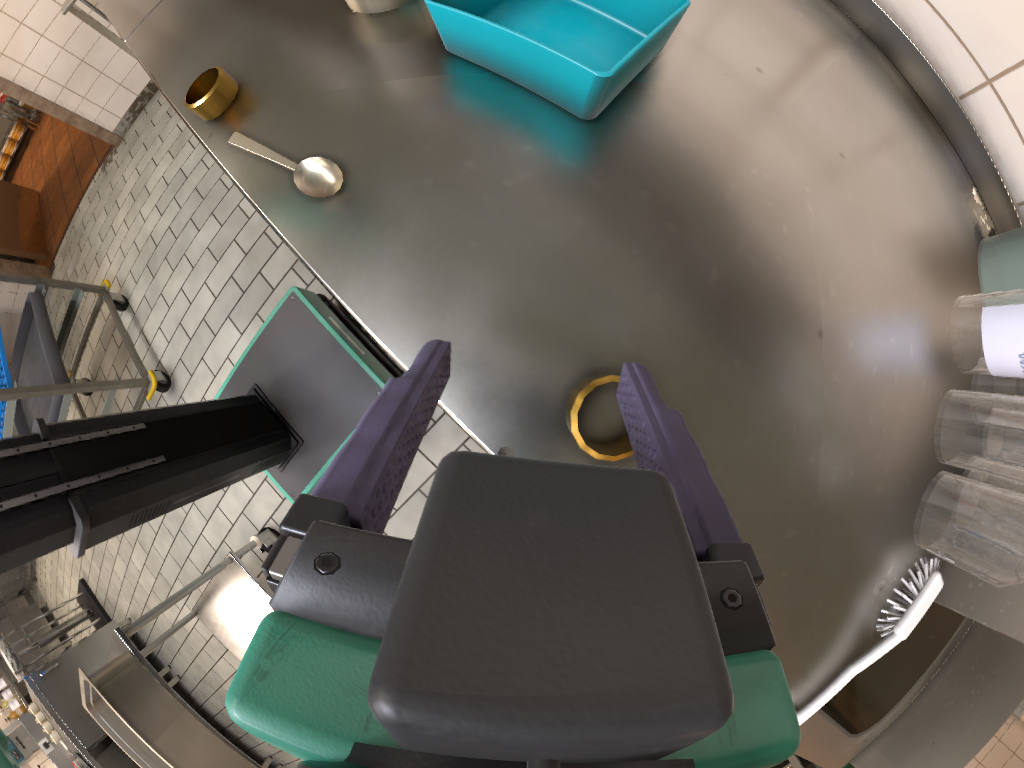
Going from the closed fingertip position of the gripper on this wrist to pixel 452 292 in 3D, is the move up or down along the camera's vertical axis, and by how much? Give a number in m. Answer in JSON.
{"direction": "up", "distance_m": 0.045}

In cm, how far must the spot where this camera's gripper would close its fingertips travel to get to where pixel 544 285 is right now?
6.9

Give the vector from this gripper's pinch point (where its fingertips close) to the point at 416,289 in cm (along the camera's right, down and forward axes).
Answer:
(-6.5, -4.8, 5.1)

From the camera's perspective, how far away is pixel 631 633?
0.029m

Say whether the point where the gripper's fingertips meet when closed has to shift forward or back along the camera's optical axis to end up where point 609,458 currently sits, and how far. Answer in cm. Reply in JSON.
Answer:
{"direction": "forward", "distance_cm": 2.6}

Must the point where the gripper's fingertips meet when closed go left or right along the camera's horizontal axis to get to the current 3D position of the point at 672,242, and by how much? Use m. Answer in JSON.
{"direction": "right", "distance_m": 0.085}

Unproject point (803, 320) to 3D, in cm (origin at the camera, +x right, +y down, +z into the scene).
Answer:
(19.4, -4.2, 21.3)

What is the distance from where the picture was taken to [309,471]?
2.971 ft

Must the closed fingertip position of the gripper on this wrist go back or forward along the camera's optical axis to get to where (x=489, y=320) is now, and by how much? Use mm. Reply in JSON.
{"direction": "forward", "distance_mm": 51}

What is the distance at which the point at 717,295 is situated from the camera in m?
0.214

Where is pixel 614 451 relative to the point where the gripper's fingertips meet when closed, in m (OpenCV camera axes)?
(0.044, 0.042, 0.034)

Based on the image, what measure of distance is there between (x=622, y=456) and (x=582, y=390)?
40mm

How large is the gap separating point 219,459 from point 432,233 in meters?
0.689

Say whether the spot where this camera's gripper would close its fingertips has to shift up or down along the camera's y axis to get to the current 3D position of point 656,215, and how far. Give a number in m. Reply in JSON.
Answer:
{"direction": "up", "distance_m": 0.094}

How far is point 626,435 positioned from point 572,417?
0.142ft

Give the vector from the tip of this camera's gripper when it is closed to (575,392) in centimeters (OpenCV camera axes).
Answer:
(2.3, 1.1, 3.6)

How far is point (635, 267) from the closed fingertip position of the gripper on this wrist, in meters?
0.098

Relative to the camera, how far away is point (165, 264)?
1133 millimetres

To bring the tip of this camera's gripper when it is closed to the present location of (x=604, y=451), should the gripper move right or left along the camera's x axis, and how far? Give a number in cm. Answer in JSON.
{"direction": "right", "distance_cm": 3.8}

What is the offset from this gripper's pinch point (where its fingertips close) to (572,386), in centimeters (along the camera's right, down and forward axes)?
(2.4, 0.8, 5.1)
